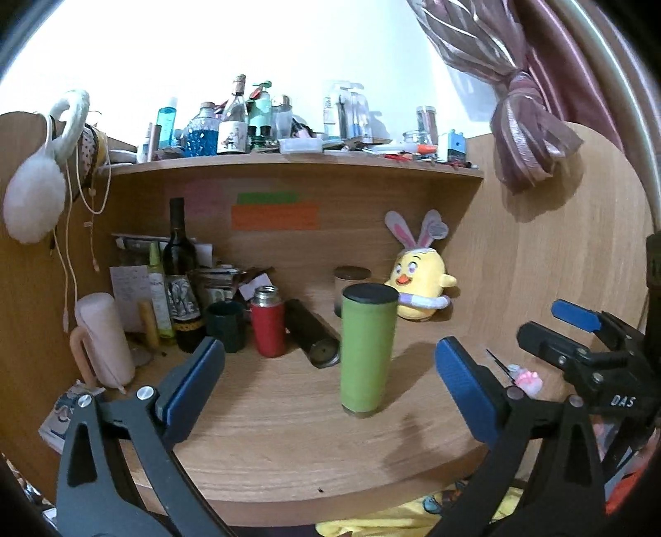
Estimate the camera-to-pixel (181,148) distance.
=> About 36.1 centimeters.
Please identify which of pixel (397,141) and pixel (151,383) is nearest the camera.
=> Pixel (151,383).
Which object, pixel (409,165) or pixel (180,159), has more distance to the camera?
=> Pixel (409,165).
